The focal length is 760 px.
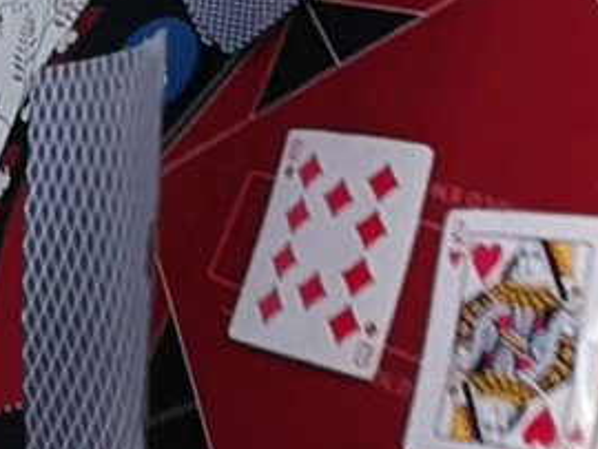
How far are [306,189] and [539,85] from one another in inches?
3.73

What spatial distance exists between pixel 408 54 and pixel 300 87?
47 millimetres

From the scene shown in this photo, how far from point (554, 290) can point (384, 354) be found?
0.204ft

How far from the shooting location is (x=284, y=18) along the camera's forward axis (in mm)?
316

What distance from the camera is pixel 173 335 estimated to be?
29.7 cm

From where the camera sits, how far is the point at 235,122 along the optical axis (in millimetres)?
314

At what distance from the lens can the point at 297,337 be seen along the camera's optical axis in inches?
10.63

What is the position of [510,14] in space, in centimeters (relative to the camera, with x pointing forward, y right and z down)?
(27.2, 8.2, -7.7)

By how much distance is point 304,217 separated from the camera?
283mm

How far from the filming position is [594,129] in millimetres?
247

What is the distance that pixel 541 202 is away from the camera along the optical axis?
0.25 metres

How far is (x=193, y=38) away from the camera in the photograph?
1.087 ft

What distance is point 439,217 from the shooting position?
264 millimetres

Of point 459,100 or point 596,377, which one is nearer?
point 596,377

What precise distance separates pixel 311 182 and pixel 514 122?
7.9 centimetres

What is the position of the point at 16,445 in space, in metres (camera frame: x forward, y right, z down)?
(0.315, -0.125, 0.102)

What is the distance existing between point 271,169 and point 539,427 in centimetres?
14.3

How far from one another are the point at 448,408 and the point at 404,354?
0.03 m

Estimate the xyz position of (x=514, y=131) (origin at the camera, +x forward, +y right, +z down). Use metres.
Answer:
(0.260, 0.077, -0.032)
